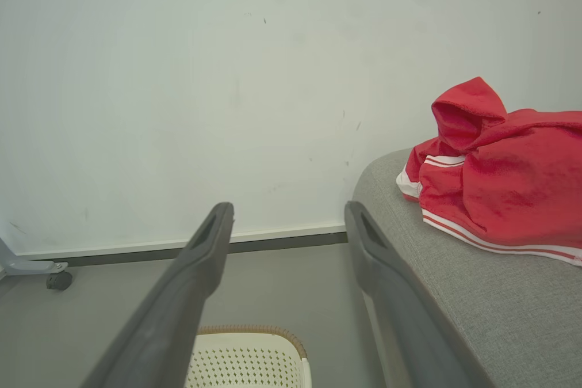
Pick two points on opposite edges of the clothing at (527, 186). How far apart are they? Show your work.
Real size ≈ 13.8 cm
Opposite edges: (508, 253), (549, 113)
Size in the image = √((549 − 508)² + (253 − 113)²) = 146 px
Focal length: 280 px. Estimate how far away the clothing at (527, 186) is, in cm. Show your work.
Distance = focal length × real size / size in the image = 280 × 13.8 / 146 = 26.5 cm
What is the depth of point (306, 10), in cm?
55.9
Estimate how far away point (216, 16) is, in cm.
56.9
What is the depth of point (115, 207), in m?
0.801
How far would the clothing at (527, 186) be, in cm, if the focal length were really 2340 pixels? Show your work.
Distance = focal length × real size / size in the image = 2340 × 13.8 / 146 = 221.2 cm
